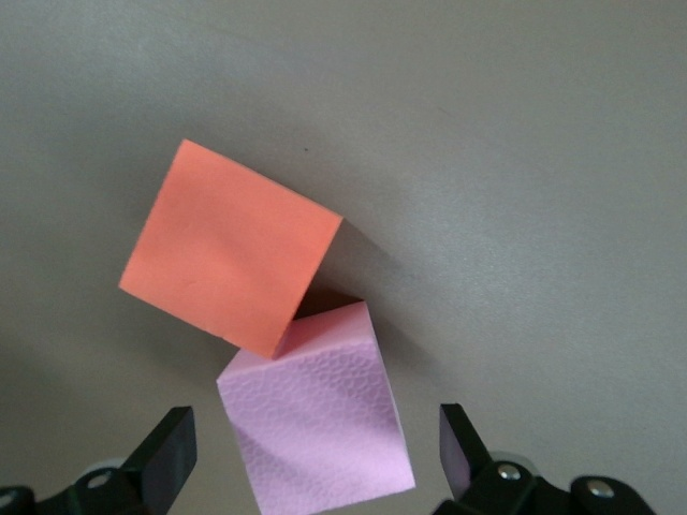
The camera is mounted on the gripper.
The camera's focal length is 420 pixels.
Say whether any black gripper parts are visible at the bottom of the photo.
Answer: Yes, black gripper parts are visible at the bottom.
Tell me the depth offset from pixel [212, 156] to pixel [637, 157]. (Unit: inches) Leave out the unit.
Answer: 2.2
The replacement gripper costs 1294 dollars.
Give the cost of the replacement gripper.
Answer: The replacement gripper costs 1294 dollars.
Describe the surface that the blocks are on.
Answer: A plain grey surface
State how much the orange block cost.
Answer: Can't tell from the photo
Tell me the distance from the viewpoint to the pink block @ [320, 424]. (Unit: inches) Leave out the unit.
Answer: 5.8
